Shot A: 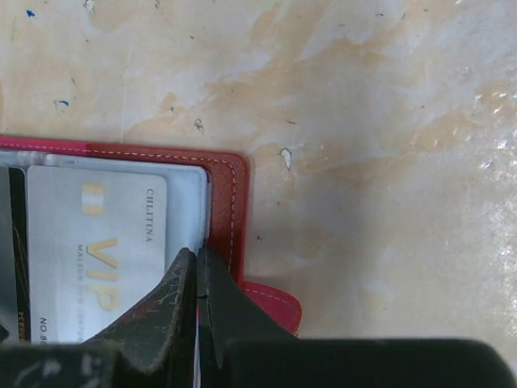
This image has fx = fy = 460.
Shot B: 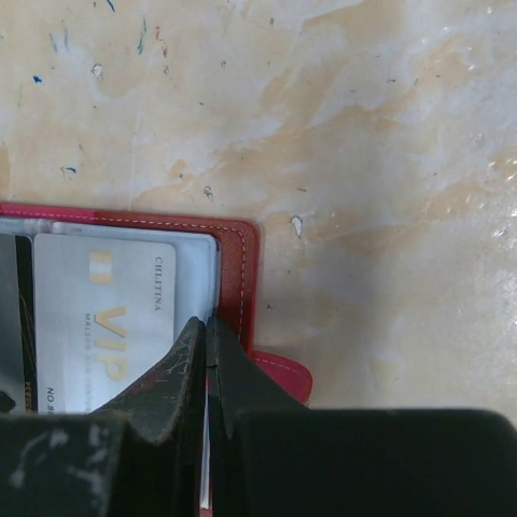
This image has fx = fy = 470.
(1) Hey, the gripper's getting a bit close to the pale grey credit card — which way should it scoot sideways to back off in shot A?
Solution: right
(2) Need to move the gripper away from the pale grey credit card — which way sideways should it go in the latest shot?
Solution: right
